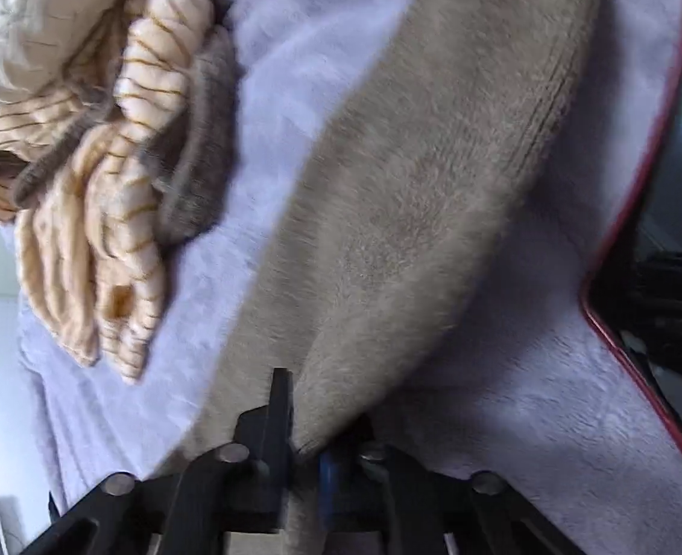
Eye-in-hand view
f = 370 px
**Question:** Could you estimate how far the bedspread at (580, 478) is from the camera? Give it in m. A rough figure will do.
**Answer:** ~0.08 m

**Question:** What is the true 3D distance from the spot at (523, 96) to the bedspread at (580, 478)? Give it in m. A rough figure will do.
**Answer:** ~0.11 m

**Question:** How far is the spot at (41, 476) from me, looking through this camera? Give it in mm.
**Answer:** ~1155 mm

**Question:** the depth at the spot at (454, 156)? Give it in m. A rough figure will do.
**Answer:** ~0.09 m

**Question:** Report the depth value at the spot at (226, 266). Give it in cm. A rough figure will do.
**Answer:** ~20 cm

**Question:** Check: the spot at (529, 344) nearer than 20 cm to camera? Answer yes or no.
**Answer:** Yes

